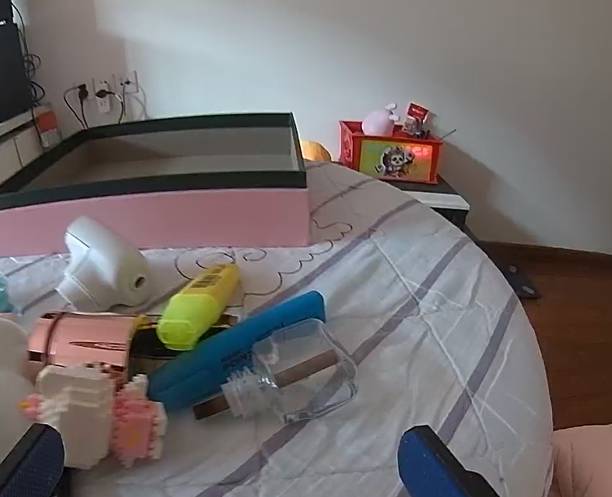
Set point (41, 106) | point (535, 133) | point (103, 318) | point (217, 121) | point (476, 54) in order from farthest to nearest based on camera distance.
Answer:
point (535, 133) > point (476, 54) > point (41, 106) > point (217, 121) > point (103, 318)

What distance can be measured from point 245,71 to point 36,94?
806 millimetres

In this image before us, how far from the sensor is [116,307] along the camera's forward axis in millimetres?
228

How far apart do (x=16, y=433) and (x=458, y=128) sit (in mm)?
1650

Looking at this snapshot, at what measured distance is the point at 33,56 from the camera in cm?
113.7

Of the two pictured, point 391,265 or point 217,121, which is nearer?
point 391,265

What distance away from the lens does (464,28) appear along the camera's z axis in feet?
4.24

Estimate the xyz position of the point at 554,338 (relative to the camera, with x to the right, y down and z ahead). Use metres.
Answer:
(0.974, 0.287, 1.302)

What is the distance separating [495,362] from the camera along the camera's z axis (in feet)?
0.66

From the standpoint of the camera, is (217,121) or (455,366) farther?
(217,121)

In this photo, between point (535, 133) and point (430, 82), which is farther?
point (535, 133)

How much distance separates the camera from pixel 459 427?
0.16 m

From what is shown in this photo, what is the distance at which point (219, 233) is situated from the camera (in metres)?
0.29

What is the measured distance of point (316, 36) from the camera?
4.204 feet

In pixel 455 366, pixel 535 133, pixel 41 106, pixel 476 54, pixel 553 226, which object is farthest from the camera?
pixel 553 226

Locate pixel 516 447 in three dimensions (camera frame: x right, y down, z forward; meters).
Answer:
(0.104, 0.086, 0.154)

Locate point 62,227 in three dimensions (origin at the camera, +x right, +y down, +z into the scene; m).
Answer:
(-0.190, -0.023, 0.277)

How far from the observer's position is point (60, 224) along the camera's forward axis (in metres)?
0.28

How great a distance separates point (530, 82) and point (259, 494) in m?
1.80

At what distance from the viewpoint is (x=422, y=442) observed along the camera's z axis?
0.10 meters

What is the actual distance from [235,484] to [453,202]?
4.100ft

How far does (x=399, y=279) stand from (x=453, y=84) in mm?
1416

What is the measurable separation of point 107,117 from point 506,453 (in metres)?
1.52
